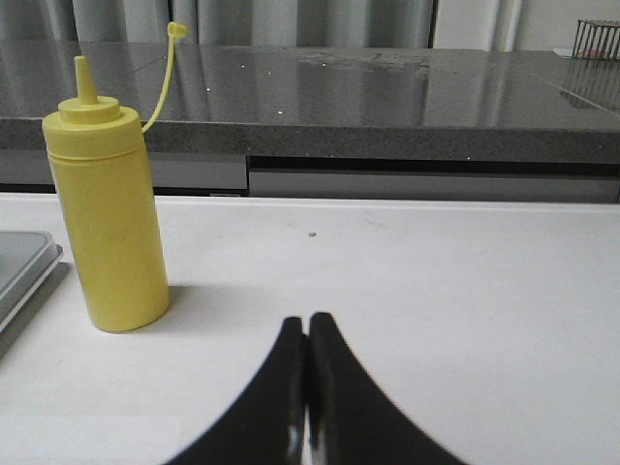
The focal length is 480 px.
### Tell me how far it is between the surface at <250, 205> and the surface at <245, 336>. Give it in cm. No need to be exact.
The distance from the surface at <250, 205> to the surface at <245, 336> is 23 cm.

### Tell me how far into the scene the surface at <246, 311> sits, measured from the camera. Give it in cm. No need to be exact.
The estimated depth of the surface at <246, 311> from the camera is 40 cm.

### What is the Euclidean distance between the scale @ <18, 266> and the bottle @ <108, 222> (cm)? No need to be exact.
The estimated distance from the bottle @ <108, 222> to the scale @ <18, 266> is 12 cm.

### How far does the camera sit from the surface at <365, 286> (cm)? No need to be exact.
The distance from the camera to the surface at <365, 286> comes out to 44 cm.

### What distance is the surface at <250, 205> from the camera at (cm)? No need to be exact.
The range from the camera to the surface at <250, 205> is 57 cm.

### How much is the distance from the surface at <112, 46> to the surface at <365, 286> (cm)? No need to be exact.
Going straight from the surface at <112, 46> to the surface at <365, 286> covers 87 cm.

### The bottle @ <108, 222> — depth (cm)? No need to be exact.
The distance from the camera to the bottle @ <108, 222> comes out to 33 cm.

